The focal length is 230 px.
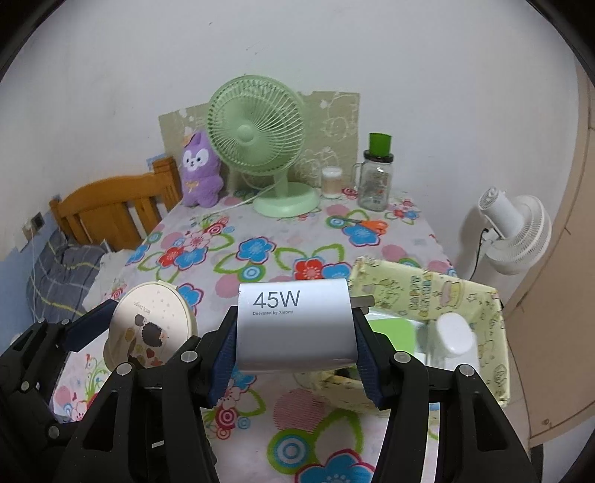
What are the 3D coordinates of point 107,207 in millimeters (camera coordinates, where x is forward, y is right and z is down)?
(700, -782, -195)

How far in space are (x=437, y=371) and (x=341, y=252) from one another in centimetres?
36.2

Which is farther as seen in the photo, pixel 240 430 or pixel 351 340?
pixel 240 430

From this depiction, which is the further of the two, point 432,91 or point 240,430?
point 432,91

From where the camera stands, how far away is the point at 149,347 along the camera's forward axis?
0.375 ft

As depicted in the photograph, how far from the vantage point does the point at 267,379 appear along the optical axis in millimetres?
250

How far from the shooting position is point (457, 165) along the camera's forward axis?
0.55 meters

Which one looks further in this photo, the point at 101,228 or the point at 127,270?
the point at 101,228

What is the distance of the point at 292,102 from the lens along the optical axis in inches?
13.21

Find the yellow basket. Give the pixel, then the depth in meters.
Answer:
[427, 286], 0.242 meters

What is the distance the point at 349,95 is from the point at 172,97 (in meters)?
0.51

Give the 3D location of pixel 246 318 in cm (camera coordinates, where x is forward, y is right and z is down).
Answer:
(10.4, -2.3, 3.0)

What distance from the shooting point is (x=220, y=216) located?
0.56 metres

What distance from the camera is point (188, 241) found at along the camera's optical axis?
0.48 m

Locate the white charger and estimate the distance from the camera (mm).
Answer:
(294, 328), 101 mm

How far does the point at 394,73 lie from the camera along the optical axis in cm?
41.8

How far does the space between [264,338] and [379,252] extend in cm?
36.4

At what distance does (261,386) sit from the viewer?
0.24 meters

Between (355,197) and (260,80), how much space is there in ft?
1.28
